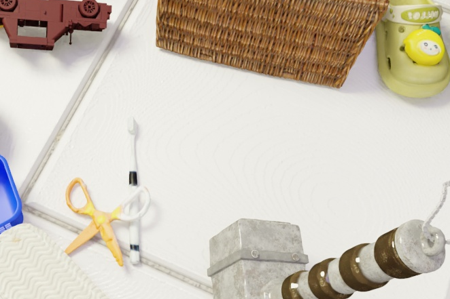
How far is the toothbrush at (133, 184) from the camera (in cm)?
74.1
